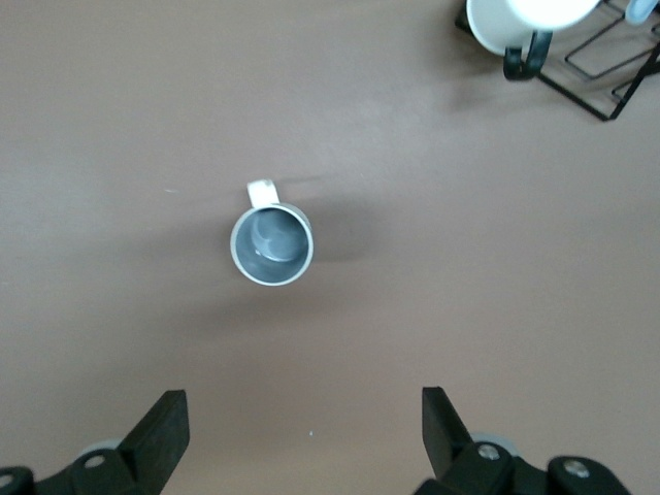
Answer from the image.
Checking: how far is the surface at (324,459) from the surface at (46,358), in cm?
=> 40.1
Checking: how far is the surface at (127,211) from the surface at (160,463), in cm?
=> 43.4
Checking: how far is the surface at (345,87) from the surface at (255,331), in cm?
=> 32.8
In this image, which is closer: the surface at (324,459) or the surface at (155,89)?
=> surface at (155,89)
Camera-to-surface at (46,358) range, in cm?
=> 52.6
